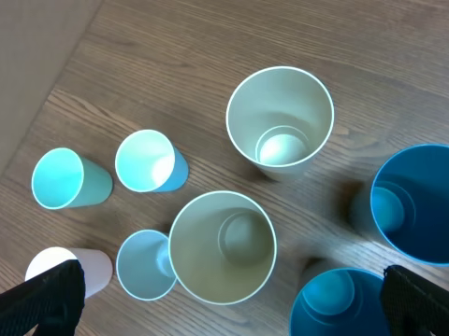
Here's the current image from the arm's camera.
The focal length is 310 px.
> In the direction the fingers point, how far is the blue cup located at (428, 205) ahead of the jaws?
7.3 in
> How far to the left or right of where the gripper is pointing is the blue cup located at (428, 205)?
right 7.6 in
